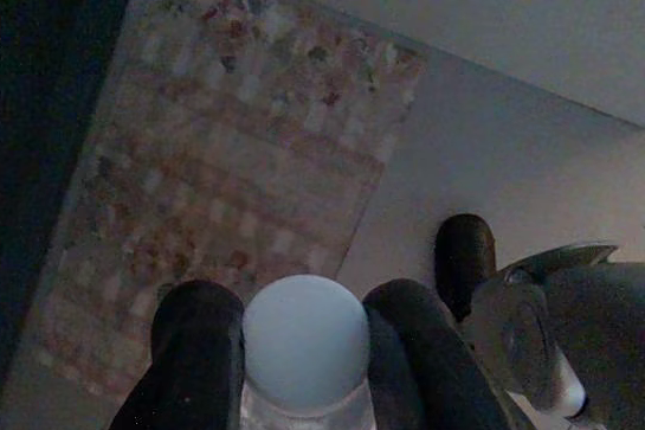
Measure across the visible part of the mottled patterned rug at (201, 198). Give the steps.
True size ≈ 40.1 cm
Edge pixels: (90, 156), (345, 253)
Size in the image = √((345 − 90)² + (253 − 156)²) = 273 px
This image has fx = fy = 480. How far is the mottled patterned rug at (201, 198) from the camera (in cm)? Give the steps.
Depth = focal length × true size / size in the image = 480 × 40.1 / 273 = 70.5 cm
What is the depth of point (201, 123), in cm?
66.8
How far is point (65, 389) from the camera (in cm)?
79.3
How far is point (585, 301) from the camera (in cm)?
21.8
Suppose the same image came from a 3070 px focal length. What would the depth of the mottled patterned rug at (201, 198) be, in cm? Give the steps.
Depth = focal length × true size / size in the image = 3070 × 40.1 / 273 = 450.9 cm
